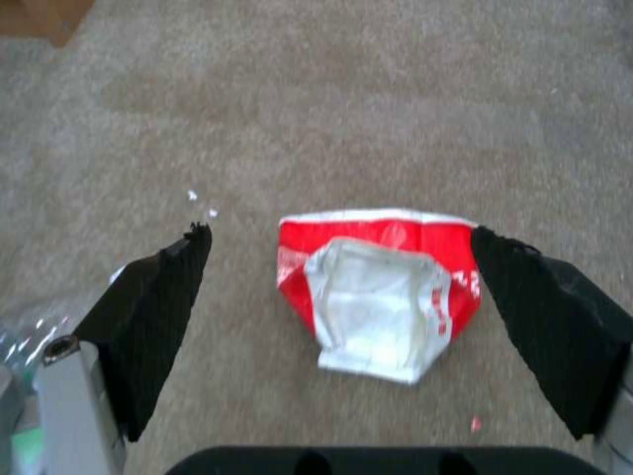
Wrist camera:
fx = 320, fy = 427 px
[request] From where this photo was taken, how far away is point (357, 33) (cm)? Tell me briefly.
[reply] It's about 40.7 cm away.
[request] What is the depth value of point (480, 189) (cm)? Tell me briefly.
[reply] Maybe 30.1 cm.
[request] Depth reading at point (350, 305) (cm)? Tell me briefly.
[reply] Around 23.3 cm.
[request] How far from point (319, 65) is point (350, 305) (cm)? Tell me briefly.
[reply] They're about 24.8 cm apart.
